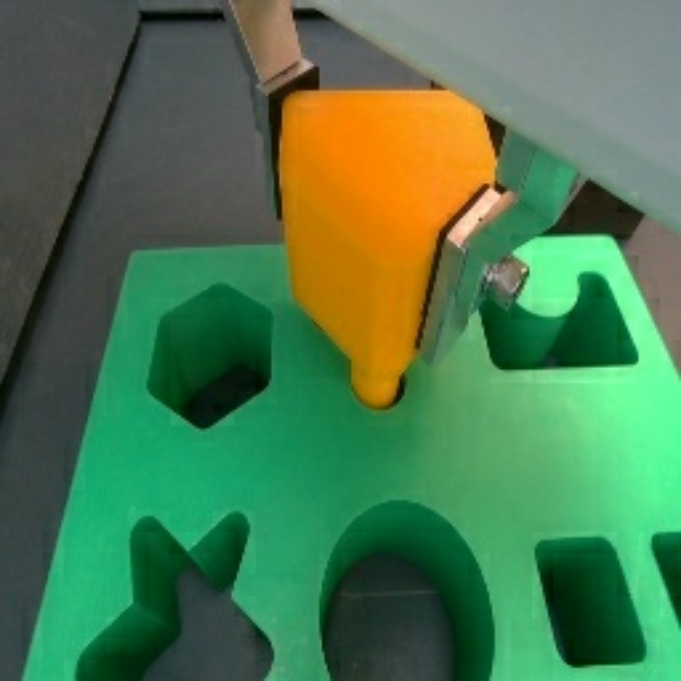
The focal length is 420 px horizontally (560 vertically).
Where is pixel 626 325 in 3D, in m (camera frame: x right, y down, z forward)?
(0.125, -0.006, 0.175)

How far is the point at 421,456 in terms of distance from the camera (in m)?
0.149

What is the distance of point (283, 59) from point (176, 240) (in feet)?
0.502

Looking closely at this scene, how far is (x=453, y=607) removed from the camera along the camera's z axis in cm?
16.2

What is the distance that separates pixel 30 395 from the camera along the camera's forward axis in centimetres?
21.4

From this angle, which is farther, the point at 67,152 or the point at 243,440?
the point at 67,152

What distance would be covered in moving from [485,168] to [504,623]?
10.4 cm

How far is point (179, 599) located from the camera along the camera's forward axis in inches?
6.78

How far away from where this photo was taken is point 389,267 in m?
0.111

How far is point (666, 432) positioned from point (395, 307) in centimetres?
11.6

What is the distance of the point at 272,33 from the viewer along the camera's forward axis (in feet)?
0.434

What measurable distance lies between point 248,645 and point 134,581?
0.055m

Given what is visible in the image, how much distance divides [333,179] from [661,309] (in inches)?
9.14

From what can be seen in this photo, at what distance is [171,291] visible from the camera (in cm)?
18.1

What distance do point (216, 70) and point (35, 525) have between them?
293 millimetres

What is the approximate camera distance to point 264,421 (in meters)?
0.154

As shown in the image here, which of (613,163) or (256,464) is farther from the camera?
(256,464)

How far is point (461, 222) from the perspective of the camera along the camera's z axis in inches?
4.31

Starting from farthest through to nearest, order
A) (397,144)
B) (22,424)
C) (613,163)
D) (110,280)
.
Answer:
(110,280), (22,424), (397,144), (613,163)

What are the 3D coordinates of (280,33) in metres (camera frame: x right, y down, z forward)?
(-0.017, -0.075, 0.134)

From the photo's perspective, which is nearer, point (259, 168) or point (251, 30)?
point (251, 30)

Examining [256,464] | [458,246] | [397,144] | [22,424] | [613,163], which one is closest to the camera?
[613,163]

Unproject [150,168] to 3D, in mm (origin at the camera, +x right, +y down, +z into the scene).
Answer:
(-130, -94, 296)
